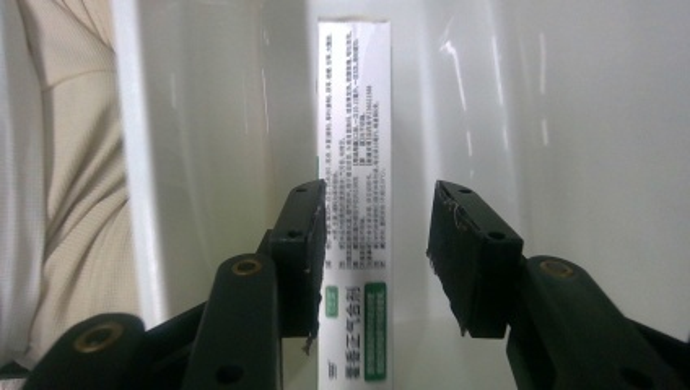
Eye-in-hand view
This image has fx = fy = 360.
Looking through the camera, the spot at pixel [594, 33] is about 228 mm away.
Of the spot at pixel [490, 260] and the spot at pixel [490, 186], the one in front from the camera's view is the spot at pixel [490, 260].
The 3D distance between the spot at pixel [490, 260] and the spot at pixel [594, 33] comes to 236 mm.
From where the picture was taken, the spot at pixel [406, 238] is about 230 mm away.
